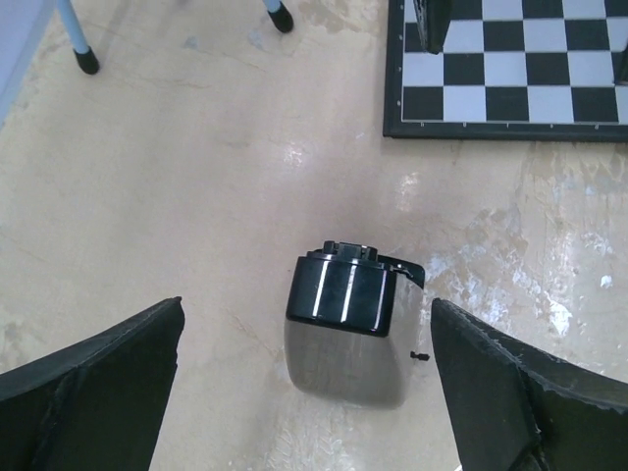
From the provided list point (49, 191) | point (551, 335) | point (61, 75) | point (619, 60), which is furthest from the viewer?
point (61, 75)

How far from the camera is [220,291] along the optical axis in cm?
36.6

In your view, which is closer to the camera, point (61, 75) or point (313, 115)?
point (313, 115)

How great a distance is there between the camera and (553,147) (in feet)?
1.18

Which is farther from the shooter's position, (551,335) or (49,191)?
(49,191)

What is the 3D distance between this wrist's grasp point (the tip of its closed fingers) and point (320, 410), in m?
0.21

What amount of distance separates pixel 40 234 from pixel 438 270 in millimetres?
370

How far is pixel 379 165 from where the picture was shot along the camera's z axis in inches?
14.92

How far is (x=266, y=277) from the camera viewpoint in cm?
36.4

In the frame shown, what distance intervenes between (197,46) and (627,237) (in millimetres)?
443

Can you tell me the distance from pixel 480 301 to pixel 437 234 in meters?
0.07

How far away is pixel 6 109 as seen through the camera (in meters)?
0.46

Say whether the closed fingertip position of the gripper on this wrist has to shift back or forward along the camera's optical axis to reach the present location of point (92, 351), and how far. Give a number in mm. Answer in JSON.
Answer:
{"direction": "back", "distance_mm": 52}

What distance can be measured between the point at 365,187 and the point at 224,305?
160 millimetres

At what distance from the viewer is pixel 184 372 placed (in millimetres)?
350

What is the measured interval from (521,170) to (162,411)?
0.34 m

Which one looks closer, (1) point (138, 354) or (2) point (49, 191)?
(1) point (138, 354)

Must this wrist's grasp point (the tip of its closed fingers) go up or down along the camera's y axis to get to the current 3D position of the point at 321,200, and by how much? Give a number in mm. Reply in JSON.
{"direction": "up", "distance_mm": 57}

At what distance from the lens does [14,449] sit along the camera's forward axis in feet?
0.23

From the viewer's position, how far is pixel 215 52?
0.44 m

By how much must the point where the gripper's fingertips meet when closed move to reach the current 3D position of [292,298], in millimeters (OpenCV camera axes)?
(-5, -2, 8)

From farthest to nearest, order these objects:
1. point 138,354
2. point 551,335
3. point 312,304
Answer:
point 551,335 > point 312,304 > point 138,354

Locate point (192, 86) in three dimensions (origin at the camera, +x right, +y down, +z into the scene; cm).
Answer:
(-12.3, -15.2, 43.4)

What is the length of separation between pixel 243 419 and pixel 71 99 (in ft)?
1.22

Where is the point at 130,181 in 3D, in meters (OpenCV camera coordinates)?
(-0.177, -0.052, 0.411)

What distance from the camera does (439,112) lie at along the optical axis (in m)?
0.36

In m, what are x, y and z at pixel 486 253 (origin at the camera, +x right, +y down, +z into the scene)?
(0.142, 0.015, 0.343)
